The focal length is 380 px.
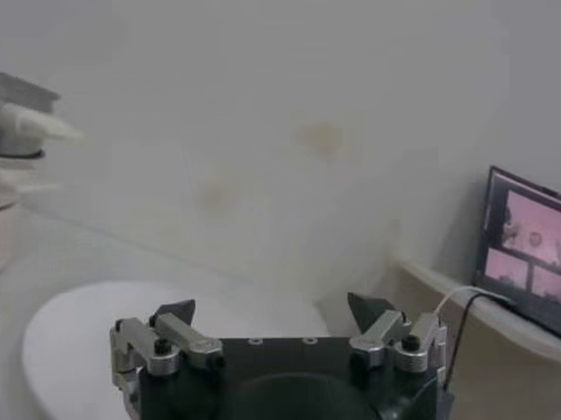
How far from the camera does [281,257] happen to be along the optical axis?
774mm

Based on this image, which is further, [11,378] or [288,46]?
[288,46]

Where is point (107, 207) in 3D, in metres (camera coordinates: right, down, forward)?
(-0.323, -0.005, 0.687)

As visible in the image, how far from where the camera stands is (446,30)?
29.61 inches

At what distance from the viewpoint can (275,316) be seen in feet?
2.097

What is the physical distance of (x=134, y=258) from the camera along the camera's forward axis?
0.631m

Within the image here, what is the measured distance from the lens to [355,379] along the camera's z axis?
0.144 meters

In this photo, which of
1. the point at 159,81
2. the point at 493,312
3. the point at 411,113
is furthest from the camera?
the point at 411,113

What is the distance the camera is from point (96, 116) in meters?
0.662

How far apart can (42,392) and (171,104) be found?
53.2 cm

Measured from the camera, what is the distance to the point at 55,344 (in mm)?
321

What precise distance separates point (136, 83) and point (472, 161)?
2.258 ft

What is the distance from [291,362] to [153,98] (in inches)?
24.86

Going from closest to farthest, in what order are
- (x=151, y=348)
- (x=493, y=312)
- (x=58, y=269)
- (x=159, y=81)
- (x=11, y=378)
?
(x=151, y=348), (x=11, y=378), (x=58, y=269), (x=493, y=312), (x=159, y=81)

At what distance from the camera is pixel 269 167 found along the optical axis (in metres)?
0.734

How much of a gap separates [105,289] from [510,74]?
84.6 centimetres

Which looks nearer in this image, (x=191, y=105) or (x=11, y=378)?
(x=11, y=378)

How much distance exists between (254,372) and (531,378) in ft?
2.139

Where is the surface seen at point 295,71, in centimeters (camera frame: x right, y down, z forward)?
(2.6, -25.8, 71.1)

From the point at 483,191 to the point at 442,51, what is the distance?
303 millimetres

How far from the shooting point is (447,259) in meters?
0.851

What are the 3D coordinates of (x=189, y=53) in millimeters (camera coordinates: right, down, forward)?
(-165, -282, 673)

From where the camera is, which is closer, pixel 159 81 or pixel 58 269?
pixel 58 269
